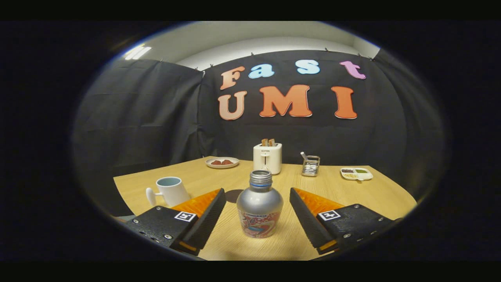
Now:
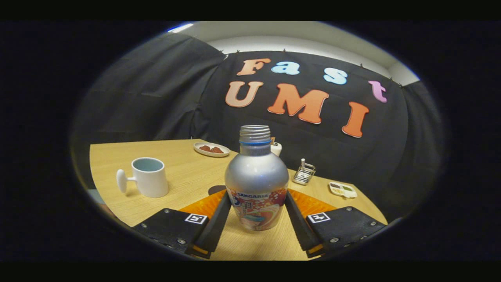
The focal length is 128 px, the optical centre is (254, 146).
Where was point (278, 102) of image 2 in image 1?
[267, 105]
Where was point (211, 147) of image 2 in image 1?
[221, 161]
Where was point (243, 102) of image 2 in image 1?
[236, 114]
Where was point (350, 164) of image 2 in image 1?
[354, 145]
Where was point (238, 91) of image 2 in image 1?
[228, 104]
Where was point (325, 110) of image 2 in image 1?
[311, 101]
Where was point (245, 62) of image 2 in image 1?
[223, 74]
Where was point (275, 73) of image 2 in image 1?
[253, 79]
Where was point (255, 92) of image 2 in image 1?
[243, 102]
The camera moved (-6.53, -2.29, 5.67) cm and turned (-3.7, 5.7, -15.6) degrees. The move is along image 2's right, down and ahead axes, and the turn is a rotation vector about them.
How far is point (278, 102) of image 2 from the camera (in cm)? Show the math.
Match in image 1: (267, 105)
Lens distortion: too large to triangulate
Depth ≈ 88.8 cm
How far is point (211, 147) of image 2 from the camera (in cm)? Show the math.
Match in image 1: (221, 161)
Lens distortion: small
Without the rotation = (221, 161) rotated by (3.7, -5.7, 15.6) degrees = (205, 142)
Shift in x = 205 - 211 = -6 px, too small to triangulate
Depth ≈ 80.3 cm
